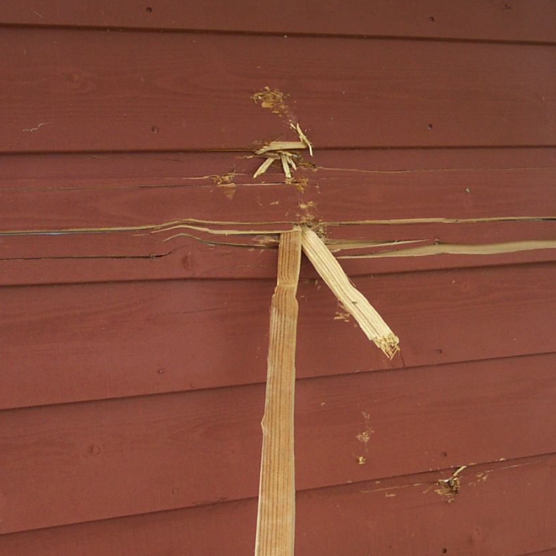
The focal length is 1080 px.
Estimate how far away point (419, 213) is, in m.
2.057
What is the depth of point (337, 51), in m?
1.994
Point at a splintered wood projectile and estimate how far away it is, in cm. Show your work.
Location: (349, 294)
Edges: (303, 230), (394, 356)
Apparent size = √((394 − 303)² + (356 − 230)²) = 155 px
Physical size ≈ 25.0 cm
Depth = focal length × physical size / apparent size = 1080 × 25.0 / 155 = 174.2 cm
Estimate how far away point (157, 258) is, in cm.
189.9
